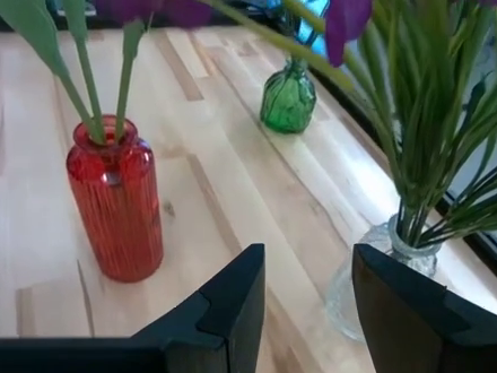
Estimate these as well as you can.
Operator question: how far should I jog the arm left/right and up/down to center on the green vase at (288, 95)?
Left by 0.2 inches, up by 0.8 inches.

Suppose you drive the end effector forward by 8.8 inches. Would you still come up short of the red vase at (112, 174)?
No.

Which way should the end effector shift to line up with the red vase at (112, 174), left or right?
Left.

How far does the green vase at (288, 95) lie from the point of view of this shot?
17.0 inches.

